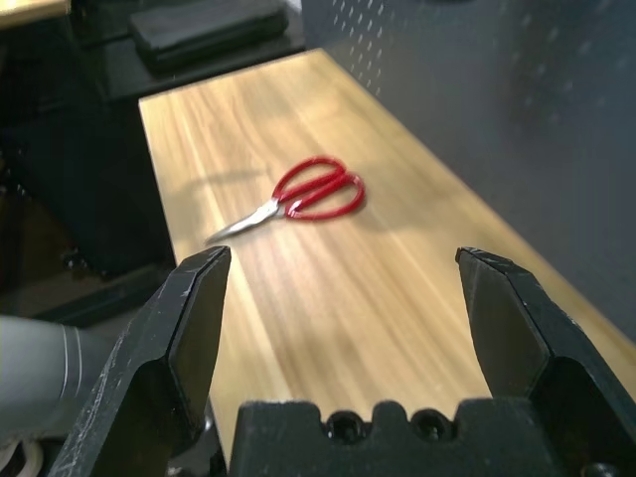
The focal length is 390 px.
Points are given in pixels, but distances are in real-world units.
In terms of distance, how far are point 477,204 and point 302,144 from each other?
0.207 metres

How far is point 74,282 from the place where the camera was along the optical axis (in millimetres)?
1095

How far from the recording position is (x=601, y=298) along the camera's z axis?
0.282 meters

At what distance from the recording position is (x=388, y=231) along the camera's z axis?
14.46 inches

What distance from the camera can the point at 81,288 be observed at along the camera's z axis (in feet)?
3.536

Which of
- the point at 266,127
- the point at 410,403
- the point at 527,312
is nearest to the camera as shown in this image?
the point at 527,312

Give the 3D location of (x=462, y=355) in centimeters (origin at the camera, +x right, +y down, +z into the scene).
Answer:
(10.6, 8.5, 28.1)

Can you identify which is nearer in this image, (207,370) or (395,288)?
(207,370)

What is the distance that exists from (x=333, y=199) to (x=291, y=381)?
0.622 ft

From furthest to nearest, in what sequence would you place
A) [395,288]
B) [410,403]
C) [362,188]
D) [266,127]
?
[266,127] > [362,188] > [395,288] > [410,403]

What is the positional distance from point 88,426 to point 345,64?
1.853ft

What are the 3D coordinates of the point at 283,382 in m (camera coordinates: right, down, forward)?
(-0.022, 0.105, 0.284)

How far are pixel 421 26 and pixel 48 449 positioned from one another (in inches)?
39.05

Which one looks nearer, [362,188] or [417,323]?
[417,323]

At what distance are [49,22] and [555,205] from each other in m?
0.653

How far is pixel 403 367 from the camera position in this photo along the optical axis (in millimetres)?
280

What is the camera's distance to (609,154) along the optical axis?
0.243m

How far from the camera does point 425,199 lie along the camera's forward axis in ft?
1.274

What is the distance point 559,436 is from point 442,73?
1.154 feet

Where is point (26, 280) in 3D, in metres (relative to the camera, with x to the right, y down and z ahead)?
(-0.826, 0.126, 1.120)

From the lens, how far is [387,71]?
454 mm

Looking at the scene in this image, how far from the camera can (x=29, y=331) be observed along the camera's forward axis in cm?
33.5

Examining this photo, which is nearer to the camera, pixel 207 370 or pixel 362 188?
pixel 207 370
